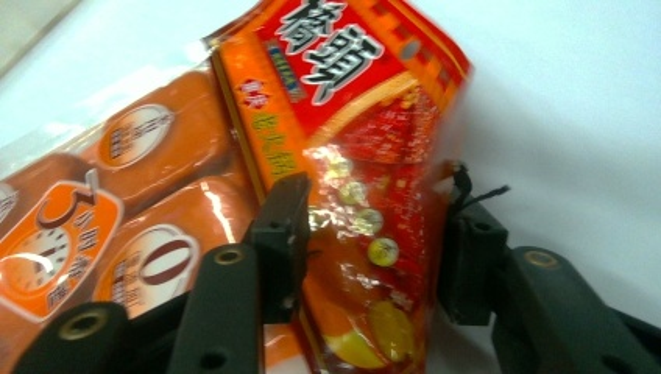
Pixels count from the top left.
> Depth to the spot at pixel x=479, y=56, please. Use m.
0.141 m
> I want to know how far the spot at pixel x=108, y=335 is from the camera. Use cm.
5.4 cm
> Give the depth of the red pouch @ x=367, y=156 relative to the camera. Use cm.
11.7 cm
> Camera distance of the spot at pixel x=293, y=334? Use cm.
9.6 cm
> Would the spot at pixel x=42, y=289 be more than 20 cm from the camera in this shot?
No
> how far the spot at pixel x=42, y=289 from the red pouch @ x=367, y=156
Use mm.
129 mm
